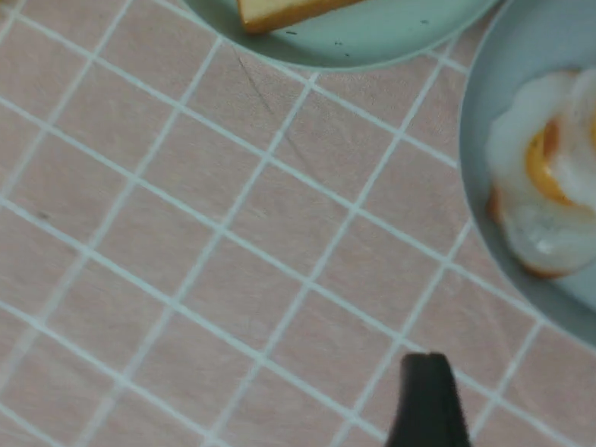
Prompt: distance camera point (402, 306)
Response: 30.5 cm

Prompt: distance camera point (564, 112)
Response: 29.0 cm

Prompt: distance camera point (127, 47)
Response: 33.4 cm

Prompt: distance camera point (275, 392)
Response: 30.5 cm

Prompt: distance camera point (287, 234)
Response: 31.4 cm

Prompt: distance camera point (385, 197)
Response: 31.2 cm

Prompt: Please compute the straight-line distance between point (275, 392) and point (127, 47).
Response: 17.7 cm

